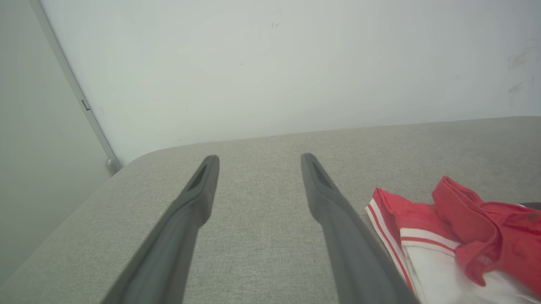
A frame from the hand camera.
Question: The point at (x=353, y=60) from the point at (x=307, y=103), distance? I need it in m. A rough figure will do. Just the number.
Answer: 0.18

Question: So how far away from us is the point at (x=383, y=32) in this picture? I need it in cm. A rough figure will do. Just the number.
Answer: 56

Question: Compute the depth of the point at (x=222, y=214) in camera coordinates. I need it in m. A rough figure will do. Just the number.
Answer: 0.28

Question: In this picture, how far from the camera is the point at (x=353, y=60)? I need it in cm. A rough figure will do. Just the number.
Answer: 60

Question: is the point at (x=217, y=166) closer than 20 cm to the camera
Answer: Yes

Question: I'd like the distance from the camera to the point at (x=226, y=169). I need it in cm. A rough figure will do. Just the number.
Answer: 39

